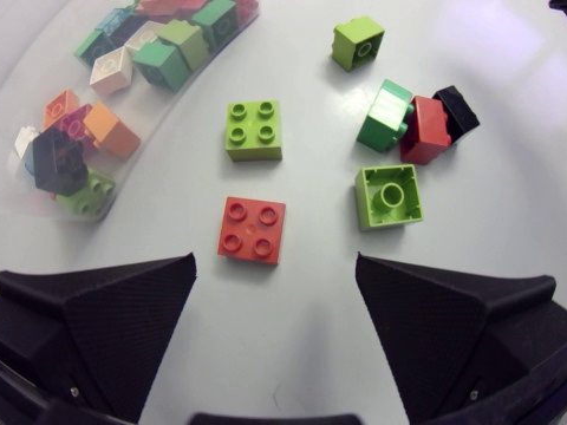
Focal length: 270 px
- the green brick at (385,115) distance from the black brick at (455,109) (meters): 0.050
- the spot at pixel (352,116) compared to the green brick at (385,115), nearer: green brick at (385,115)
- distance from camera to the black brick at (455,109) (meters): 0.130
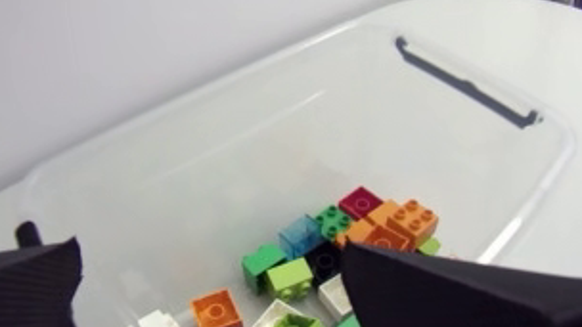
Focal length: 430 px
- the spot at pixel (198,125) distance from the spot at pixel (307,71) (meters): 0.088
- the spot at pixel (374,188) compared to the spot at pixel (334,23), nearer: spot at pixel (374,188)
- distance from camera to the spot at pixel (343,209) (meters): 0.383
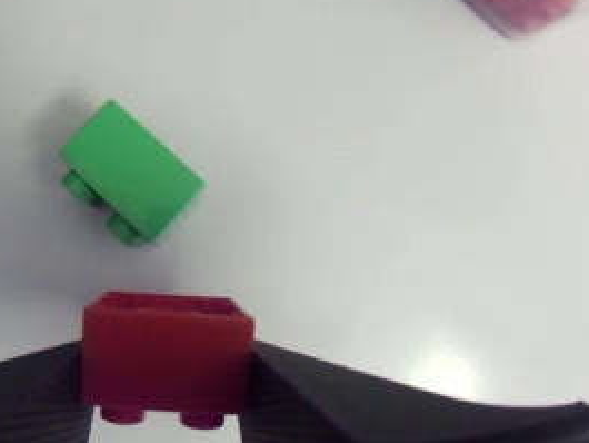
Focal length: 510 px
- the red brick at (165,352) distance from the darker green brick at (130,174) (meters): 0.044
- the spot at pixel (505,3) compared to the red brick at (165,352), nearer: red brick at (165,352)
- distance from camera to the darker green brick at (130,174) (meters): 0.112
